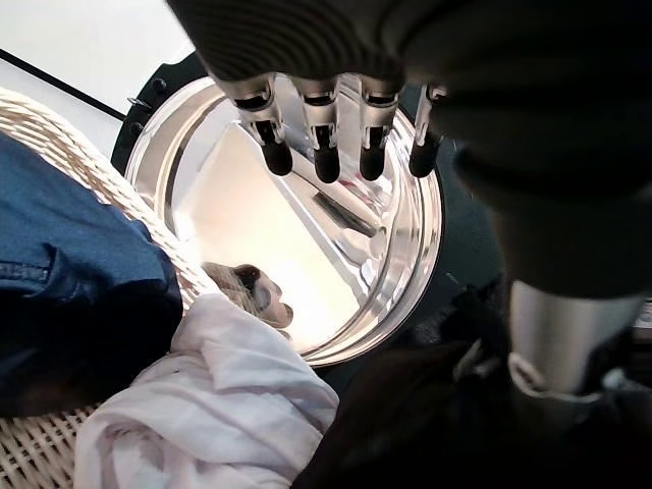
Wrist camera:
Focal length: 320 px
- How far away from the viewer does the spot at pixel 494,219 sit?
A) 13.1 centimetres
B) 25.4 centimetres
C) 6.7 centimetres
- C)
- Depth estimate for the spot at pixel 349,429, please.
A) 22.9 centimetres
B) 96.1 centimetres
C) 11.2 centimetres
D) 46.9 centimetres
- C)
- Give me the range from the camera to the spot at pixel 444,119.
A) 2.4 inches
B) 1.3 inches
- A)
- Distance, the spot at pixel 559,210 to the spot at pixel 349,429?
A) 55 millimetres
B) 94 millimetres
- B)
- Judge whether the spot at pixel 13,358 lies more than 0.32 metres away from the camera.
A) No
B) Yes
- A)
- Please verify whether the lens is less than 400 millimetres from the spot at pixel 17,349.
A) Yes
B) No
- A)
